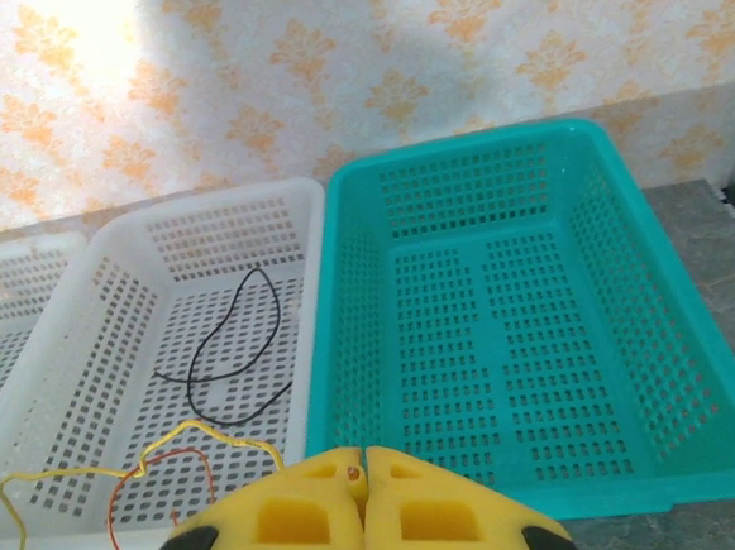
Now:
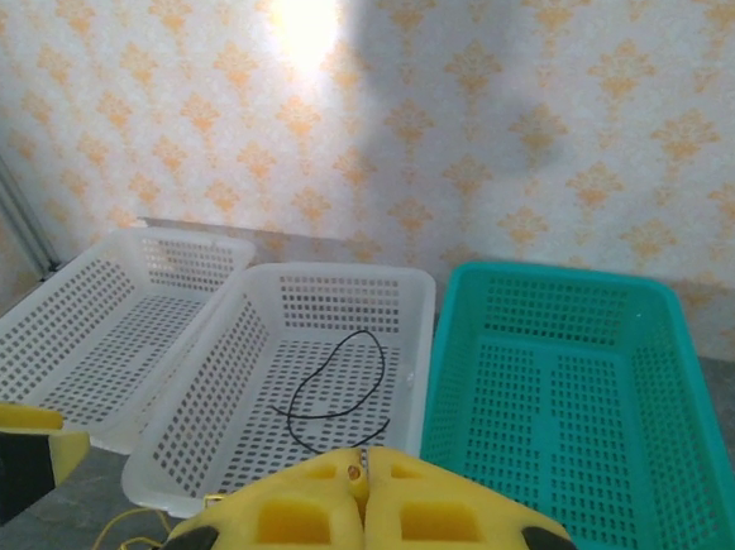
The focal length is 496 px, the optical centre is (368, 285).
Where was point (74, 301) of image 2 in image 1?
out of view
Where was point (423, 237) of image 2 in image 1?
[282, 153]
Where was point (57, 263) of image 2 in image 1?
out of view
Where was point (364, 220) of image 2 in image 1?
[204, 156]
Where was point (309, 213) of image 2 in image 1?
[132, 170]
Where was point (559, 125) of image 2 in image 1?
out of view
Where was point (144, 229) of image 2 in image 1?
out of view
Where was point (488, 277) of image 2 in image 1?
[377, 176]
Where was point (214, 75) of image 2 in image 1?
out of view
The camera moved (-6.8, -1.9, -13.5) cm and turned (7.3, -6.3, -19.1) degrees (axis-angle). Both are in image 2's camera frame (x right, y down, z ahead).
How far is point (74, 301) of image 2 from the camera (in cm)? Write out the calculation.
In image 1: out of view, so can't triangulate
Depth ≈ 70.6 cm
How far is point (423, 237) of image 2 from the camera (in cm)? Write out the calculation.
In image 1: (282, 153)
Lens distortion: small
Corrected for the turn = (282, 153) rotated by (-7.3, 6.3, 19.1) degrees = (374, 207)
Disparity in x = 374 - 423 = -49 px
Pixels from centre = 374 - 368 = 6 px
Depth = (focal length * move right - pixels from centre * move ahead) / disparity = (496 * (-6.8) - 6 * (-13.5)) / (-49) = (-3372.8 - (-81)) / (-49) = -3291.8 / (-49) = 67.2 cm
